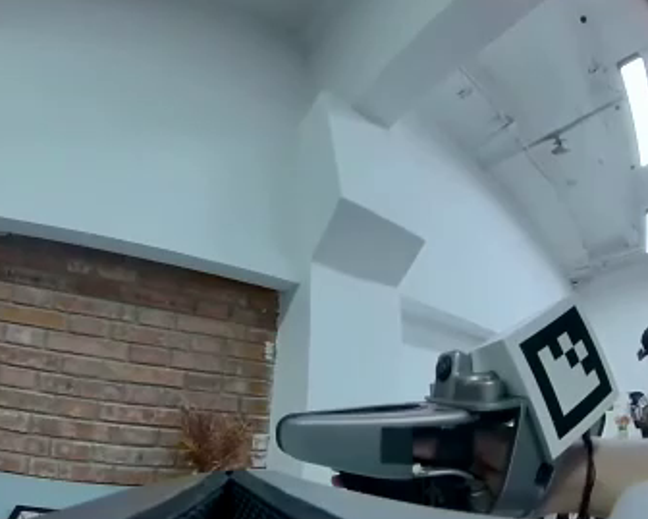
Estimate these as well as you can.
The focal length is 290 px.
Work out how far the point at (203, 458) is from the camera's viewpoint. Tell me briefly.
The point at (203, 458) sits about 54.0 centimetres away.
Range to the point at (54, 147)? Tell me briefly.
Maybe 60.7 centimetres.
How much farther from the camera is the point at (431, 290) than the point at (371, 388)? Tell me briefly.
Depth difference is 49.8 centimetres.
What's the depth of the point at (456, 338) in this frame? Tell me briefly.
Roughly 169.7 centimetres from the viewpoint.
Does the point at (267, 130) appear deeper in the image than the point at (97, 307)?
Yes.
